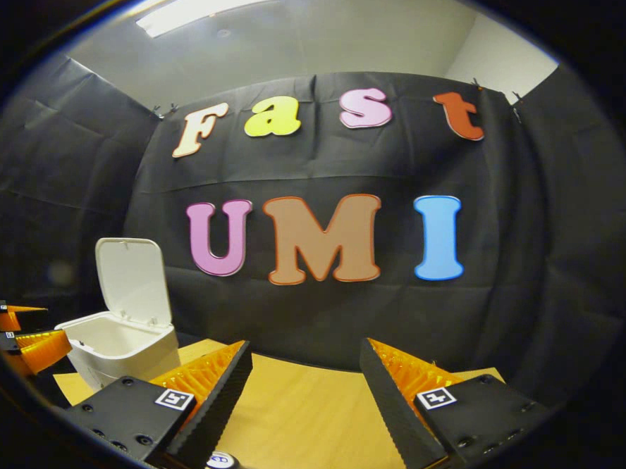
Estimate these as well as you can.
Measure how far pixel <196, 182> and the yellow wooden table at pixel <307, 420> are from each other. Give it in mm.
955
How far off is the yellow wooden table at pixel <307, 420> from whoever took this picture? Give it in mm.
352
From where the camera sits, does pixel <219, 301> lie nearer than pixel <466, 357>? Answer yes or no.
no
